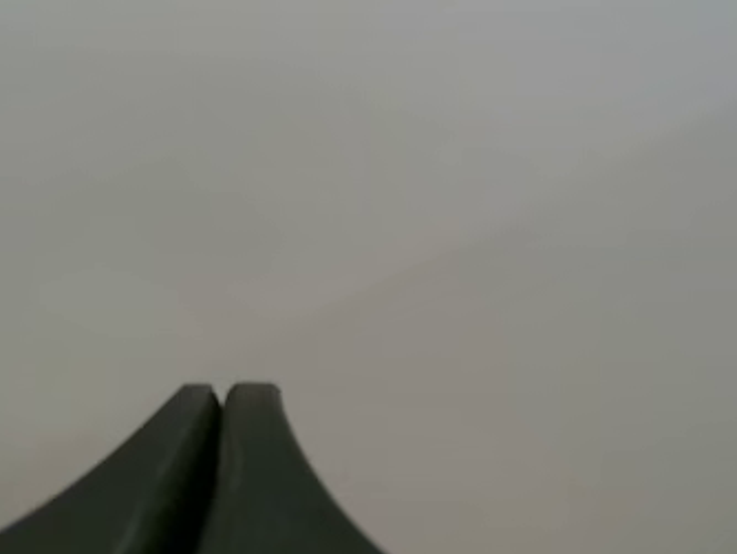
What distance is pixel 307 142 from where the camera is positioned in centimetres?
38.3

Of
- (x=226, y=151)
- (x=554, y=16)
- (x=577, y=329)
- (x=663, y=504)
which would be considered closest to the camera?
(x=554, y=16)

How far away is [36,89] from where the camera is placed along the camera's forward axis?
377mm

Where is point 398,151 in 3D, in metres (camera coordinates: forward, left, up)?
(0.383, -0.013, 0.057)

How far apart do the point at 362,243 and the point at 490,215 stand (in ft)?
0.202

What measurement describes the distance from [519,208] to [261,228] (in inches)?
4.77

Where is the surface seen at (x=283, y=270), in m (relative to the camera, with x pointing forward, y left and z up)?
(0.418, 0.042, 0.004)

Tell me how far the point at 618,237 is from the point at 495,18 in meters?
0.119

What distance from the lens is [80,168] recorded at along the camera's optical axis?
396 mm

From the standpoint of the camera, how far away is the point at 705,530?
0.491m

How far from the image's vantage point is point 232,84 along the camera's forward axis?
371mm

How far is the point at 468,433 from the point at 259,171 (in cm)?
18.2

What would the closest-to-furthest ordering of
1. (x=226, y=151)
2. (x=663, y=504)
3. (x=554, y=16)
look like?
1. (x=554, y=16)
2. (x=226, y=151)
3. (x=663, y=504)

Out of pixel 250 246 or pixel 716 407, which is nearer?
pixel 250 246

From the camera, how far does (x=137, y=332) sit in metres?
0.442

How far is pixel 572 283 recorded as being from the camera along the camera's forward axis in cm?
41.5

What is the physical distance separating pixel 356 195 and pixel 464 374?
11.3 centimetres

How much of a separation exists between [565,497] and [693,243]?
0.163 metres

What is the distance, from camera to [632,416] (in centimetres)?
45.3

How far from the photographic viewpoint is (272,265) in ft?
1.369

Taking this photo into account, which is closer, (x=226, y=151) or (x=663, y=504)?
(x=226, y=151)

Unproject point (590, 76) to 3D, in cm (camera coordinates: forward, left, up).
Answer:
(36.2, -9.4, 8.6)
